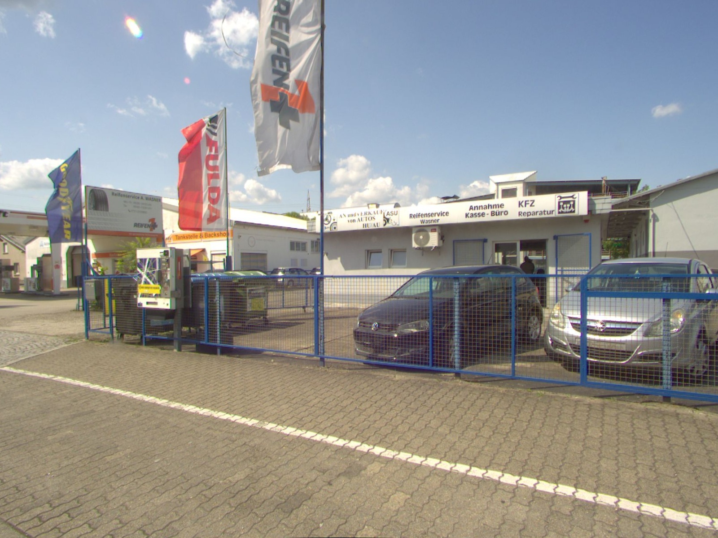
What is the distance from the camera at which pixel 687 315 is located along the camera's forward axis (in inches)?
169

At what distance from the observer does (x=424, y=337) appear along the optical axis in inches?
222

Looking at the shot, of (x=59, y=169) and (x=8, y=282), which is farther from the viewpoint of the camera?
(x=8, y=282)

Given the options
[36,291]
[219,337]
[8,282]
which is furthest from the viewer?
[8,282]

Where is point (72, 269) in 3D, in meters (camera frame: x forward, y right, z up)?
(40.34, -27.12, -0.06)

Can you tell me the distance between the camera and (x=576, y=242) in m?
13.2

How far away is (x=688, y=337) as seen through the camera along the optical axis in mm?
4991

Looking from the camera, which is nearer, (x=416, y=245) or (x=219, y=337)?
(x=219, y=337)

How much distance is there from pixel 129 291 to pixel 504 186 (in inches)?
2926

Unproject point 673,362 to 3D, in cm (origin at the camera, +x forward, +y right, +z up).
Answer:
(434, 299, -85)

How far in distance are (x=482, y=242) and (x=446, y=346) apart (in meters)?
9.21

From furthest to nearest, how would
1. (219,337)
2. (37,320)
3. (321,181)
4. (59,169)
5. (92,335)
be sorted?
(59,169) → (37,320) → (92,335) → (219,337) → (321,181)

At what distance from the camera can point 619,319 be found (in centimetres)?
522

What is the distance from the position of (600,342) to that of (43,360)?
27.1 feet

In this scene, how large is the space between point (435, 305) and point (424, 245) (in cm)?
946

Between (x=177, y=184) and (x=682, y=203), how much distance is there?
96.7 feet

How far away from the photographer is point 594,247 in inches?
511

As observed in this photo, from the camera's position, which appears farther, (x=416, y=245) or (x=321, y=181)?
(x=416, y=245)

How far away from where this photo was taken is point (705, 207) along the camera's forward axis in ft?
90.2

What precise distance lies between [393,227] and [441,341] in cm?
935

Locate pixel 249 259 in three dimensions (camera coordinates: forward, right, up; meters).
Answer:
(31.10, -7.85, 0.65)

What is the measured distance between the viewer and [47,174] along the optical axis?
53.1ft

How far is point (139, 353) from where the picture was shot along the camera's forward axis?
7.39 m
